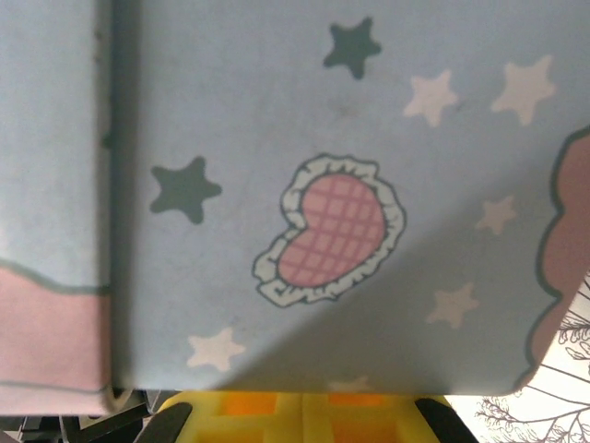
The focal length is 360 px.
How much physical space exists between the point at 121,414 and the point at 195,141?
0.149 metres

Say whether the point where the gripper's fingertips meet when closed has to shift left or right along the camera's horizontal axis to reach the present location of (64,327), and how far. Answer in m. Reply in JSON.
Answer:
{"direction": "left", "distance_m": 0.034}

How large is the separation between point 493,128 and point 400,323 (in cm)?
3.0

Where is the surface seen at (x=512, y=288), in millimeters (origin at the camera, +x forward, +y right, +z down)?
(51, 31, 10)

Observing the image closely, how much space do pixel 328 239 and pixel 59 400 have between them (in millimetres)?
48

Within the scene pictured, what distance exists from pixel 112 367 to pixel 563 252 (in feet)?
0.222

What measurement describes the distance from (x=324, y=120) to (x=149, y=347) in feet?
0.135

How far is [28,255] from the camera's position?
47 millimetres

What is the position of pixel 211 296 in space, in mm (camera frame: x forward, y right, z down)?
(50, -12, 11)

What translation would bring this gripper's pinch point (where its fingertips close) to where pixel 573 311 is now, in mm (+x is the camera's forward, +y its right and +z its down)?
(0, 71, -12)

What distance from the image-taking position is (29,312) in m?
0.049

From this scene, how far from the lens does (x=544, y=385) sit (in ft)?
0.331

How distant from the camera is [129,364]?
0.054 meters

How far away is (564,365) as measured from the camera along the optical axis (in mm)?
96

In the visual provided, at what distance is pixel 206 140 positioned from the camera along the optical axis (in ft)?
0.143

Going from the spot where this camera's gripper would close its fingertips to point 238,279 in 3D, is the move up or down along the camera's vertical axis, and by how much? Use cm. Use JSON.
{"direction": "up", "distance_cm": 2.8}

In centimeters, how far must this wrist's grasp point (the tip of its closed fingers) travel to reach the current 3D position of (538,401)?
7.1

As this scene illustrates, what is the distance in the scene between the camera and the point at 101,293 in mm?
49

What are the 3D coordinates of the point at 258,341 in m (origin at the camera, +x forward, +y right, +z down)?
(0.054, -0.006, 0.018)

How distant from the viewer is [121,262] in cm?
4.8

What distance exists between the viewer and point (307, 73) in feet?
0.135

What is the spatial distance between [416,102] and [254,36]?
0.066 feet
